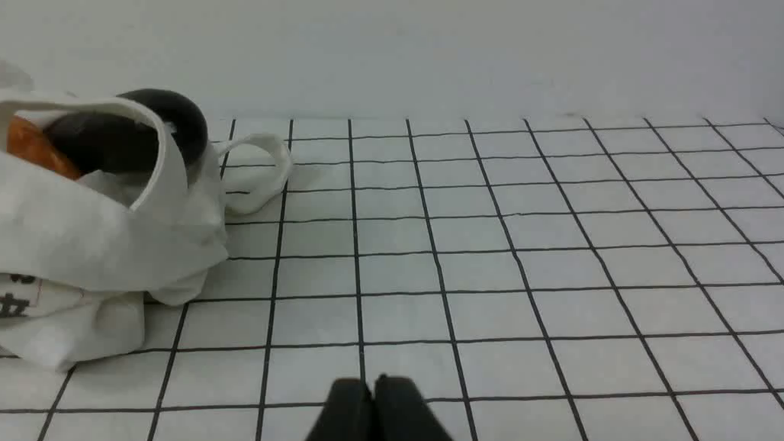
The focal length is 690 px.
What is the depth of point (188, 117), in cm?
34.8
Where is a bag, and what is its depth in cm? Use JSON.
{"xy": [21, 253], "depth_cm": 28.1}
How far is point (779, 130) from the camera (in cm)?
56.7
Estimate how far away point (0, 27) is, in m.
0.507
